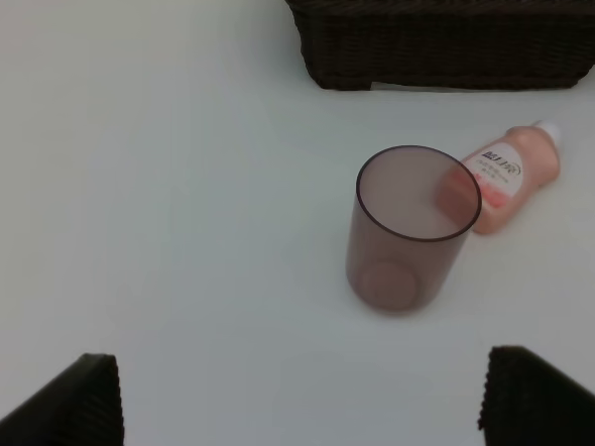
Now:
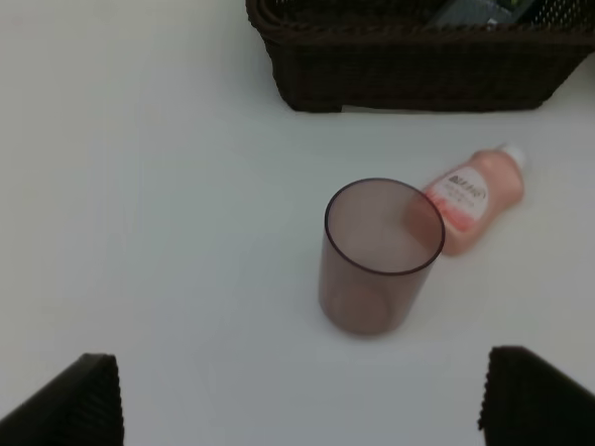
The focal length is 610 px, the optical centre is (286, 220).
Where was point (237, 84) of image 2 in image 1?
[263, 61]
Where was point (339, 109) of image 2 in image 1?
[368, 87]
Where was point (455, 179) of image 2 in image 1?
[489, 154]
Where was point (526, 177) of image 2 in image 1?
[562, 155]
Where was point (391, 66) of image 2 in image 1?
[423, 39]
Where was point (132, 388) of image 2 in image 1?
[156, 360]
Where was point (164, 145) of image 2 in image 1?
[190, 121]
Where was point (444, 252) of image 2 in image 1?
[476, 229]
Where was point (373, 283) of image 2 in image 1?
[406, 252]
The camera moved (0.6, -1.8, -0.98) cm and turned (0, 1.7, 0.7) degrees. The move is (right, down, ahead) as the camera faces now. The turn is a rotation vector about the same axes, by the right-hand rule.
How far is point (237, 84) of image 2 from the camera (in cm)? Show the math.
Same point in image 1: (263, 61)
Lens distortion: small
With the camera's turn undone = (263, 61) rotated by (0, -1.7, -0.7) degrees = (243, 61)
Shift in y = 61 - 84 = -23 px
Pixels from centre = 61 - 220 = -159 px
Depth = (focal length × move down - pixels from centre × move ahead) / shift = (610 × (-1.8) - (-159) × (-0.98)) / (-23) = (-1098 - 155.82) / (-23) = -1253.82 / (-23) = 54.5 cm
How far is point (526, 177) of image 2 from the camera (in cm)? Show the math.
Same point in image 1: (562, 155)
Lens distortion: small
With the camera's turn undone = (562, 155) rotated by (0, -1.7, -0.7) degrees = (540, 153)
Shift in y = 153 - 177 = -24 px
Pixels from centre = 153 - 220 = -67 px
Depth = (focal length × move down - pixels from centre × move ahead) / shift = (610 × (-1.8) - (-67) × (-0.98)) / (-24) = (-1098 - 65.66) / (-24) = -1163.66 / (-24) = 48.5 cm
